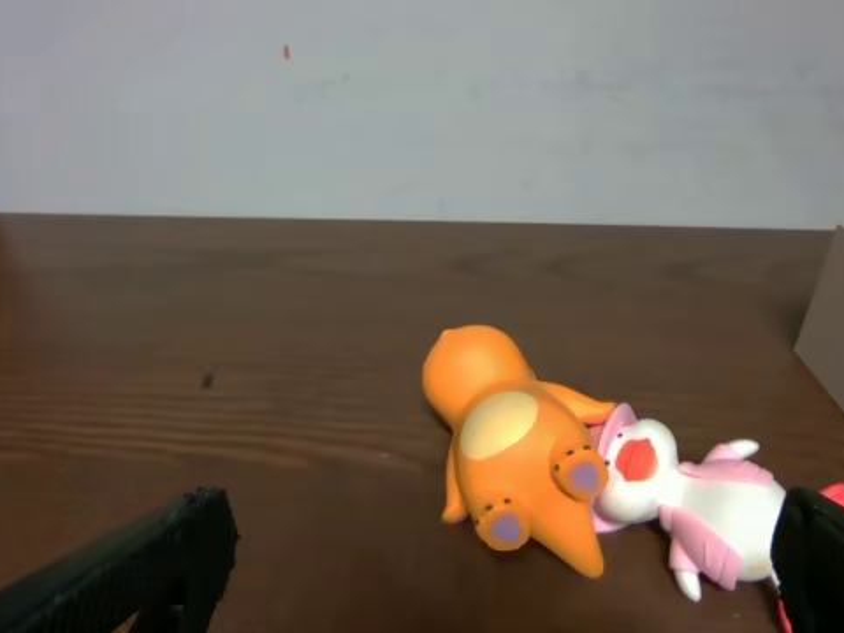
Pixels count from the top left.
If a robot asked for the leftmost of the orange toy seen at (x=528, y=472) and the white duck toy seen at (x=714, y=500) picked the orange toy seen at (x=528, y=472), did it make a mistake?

No.

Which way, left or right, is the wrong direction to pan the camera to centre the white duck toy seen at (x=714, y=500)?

Left.

